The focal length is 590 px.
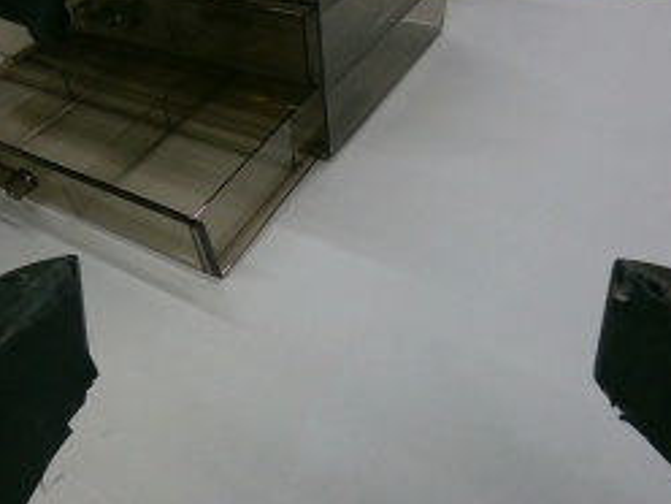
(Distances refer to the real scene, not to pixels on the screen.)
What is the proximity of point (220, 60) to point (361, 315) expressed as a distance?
0.130m

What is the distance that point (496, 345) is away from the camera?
0.640 feet

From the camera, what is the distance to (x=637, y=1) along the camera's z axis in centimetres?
34.6

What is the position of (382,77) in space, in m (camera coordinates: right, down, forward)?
(0.022, -0.084, 0.283)

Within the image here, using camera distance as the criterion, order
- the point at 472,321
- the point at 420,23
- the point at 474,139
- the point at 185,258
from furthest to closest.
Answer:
the point at 420,23 → the point at 474,139 → the point at 185,258 → the point at 472,321

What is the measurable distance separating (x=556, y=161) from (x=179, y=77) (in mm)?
200

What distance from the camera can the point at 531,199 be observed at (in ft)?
0.789

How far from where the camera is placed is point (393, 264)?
22.1cm

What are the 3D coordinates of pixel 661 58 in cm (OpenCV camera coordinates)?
(16.2, -9.7, 30.4)

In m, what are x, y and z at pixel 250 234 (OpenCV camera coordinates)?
(-0.034, -0.007, 0.232)

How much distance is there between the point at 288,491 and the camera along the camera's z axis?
165mm

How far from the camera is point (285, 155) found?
0.795ft

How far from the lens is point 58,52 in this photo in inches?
13.50

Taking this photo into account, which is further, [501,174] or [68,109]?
[68,109]

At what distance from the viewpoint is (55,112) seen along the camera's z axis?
12.03 inches

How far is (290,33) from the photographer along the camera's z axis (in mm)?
226

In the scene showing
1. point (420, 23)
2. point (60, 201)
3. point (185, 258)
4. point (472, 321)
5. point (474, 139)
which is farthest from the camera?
point (420, 23)

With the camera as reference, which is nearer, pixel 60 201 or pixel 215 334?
pixel 215 334

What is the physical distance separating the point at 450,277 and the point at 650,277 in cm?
13.6

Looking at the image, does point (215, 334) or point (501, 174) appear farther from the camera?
point (501, 174)

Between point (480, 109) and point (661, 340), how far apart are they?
0.732 feet

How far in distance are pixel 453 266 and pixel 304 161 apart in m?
0.083
